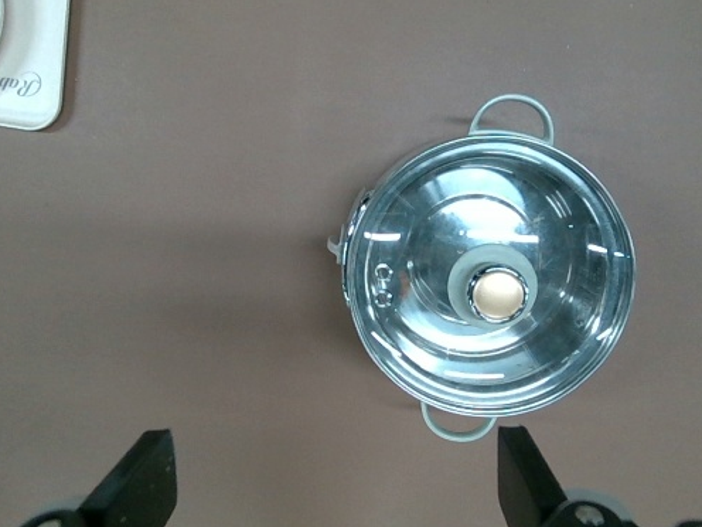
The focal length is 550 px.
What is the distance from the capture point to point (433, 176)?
0.48 m

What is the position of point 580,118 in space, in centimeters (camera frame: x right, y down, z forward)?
(23.9, -15.1, 55.1)

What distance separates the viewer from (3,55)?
59.6 cm

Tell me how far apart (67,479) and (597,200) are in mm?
666

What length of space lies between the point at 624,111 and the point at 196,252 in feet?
1.58

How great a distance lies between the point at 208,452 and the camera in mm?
652

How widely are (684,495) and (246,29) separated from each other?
0.70 meters

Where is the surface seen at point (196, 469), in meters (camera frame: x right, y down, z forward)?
(-0.180, 0.240, 0.657)

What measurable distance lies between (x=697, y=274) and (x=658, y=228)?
0.07m

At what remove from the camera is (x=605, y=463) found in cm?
60.8

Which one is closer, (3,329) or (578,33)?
(578,33)

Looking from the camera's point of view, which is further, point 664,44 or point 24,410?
point 24,410

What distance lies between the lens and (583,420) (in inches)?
23.73

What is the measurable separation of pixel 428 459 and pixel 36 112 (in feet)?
1.91

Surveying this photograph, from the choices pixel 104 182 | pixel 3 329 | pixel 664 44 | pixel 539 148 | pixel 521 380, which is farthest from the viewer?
pixel 3 329

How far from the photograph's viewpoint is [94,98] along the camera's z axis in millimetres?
598

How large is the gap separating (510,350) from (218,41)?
0.44m

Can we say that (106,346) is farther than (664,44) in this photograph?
Yes

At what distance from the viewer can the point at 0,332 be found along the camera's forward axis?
2.140ft

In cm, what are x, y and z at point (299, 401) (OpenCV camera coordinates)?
(-5.8, 15.6, 63.2)

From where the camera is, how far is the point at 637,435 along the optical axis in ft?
1.97

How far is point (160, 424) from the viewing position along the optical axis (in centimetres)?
65.2

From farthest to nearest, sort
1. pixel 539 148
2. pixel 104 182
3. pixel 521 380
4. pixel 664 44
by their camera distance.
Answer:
pixel 104 182 > pixel 664 44 > pixel 521 380 > pixel 539 148
